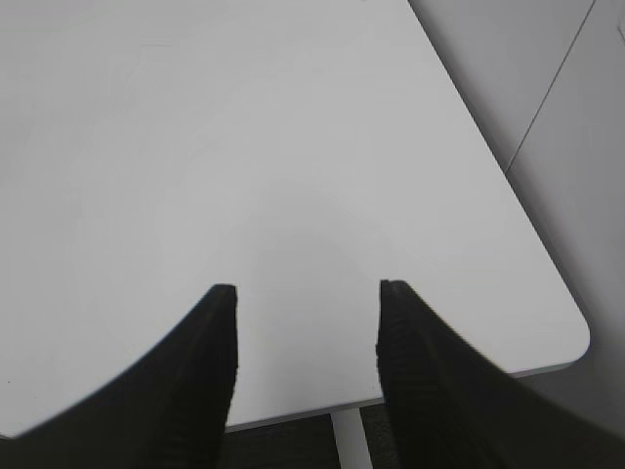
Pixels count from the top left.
Prompt: For the spot at pixel (181, 413) and the spot at pixel (155, 128), which is farther from the camera?
A. the spot at pixel (181, 413)
B. the spot at pixel (155, 128)
Response: B

Prompt: Compute the depth of the spot at pixel (261, 122) in camera coordinates.
A. 49.5 centimetres
B. 30.0 centimetres
Response: A

Prompt: Let me know the depth of the spot at pixel (543, 45).
A. 228.5 centimetres
B. 129.9 centimetres
C. 73.8 centimetres
D. 42.0 centimetres
Response: D

